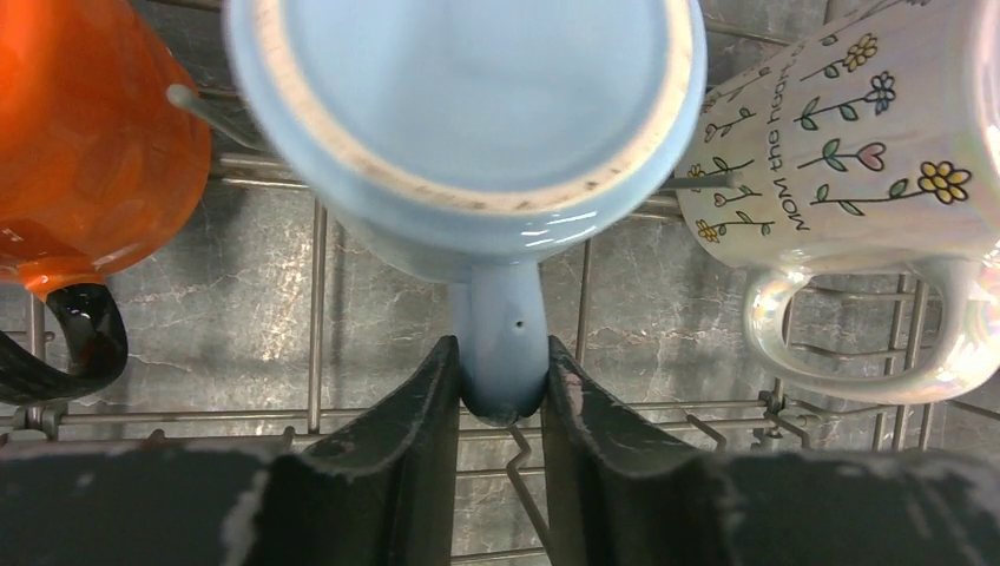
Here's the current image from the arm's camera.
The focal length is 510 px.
**Question:** Should someone who says the orange mug @ (105, 152) appears left of the gripper in the wrist camera view be corrected?
**Answer:** no

**Question:** To make more packing room between the gripper and the orange mug @ (105, 152), which direction should the orange mug @ (105, 152) be pushed, as seen from the camera, left or right?
**Answer:** left

**Question:** Would someone who claims the rack @ (782, 415) lies right of the image centre be mistaken?
**Answer:** no

